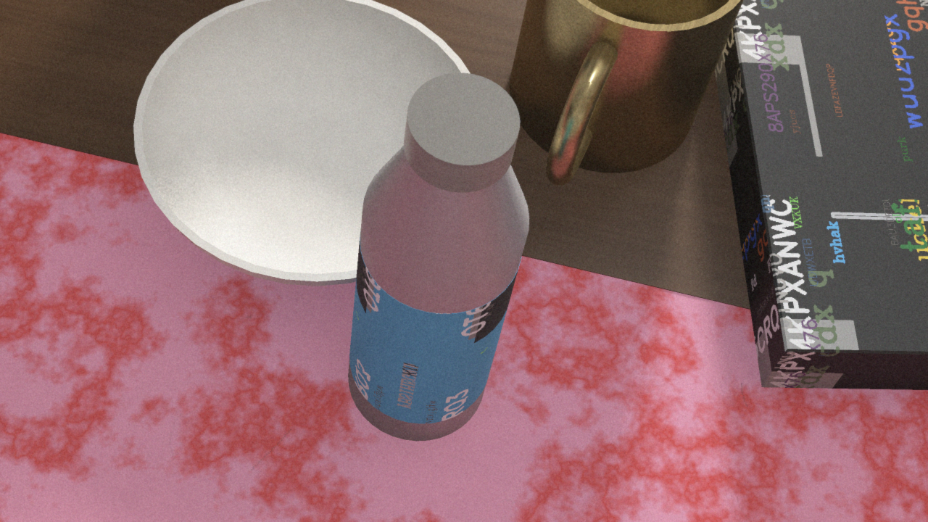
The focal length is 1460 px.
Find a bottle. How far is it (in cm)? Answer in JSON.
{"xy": [437, 260], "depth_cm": 40.8}
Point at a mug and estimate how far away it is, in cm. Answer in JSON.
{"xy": [631, 70], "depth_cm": 51.8}
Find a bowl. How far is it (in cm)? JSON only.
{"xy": [281, 129], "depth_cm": 56.3}
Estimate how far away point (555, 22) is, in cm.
51.9
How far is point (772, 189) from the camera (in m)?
0.540
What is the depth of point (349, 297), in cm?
53.4
